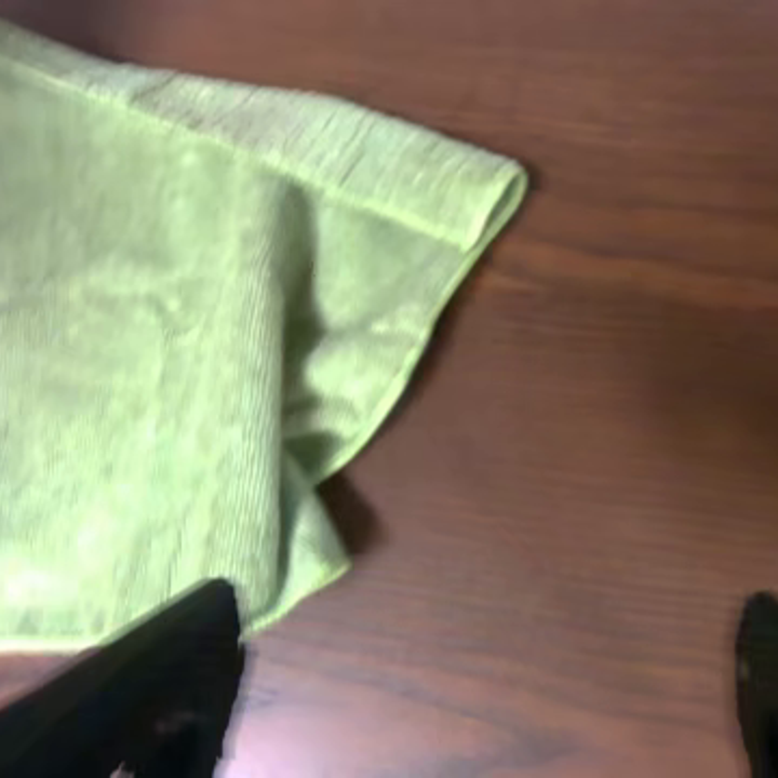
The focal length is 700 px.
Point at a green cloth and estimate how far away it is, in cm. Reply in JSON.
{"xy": [197, 238], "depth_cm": 31.8}
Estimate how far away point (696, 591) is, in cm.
27.2
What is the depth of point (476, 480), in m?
0.288
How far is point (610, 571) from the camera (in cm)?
27.6
